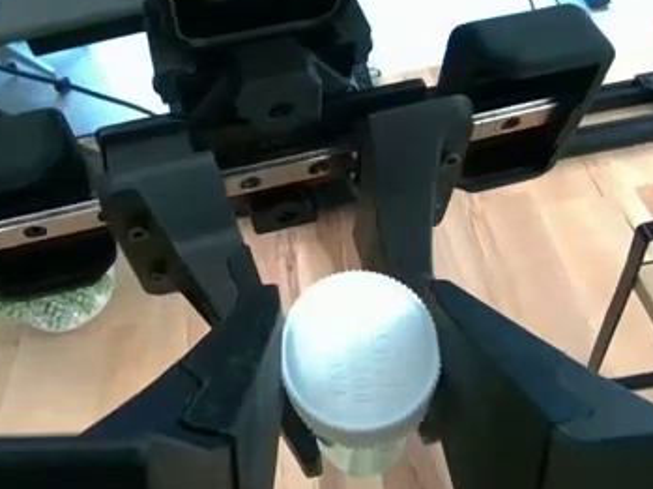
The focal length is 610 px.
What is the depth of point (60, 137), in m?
0.15
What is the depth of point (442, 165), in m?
0.17
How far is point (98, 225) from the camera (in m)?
0.16
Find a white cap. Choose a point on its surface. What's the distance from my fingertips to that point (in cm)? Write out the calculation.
Where the fingertips would meet: pixel (356, 308), depth ≈ 10.9 cm
White cap: pixel (356, 358), depth ≈ 9.5 cm
Ahead = object depth − fingertip depth = 9.5 − 10.9 = -1.4 cm
Right of the fingertips ≈ -0.1 cm
Down from the fingertips ≈ 0.5 cm
Straight-line distance = √(ahead² + right² + down²) = √((-1.4)² + (-0.1)² + 0.5²) = 1.5 cm
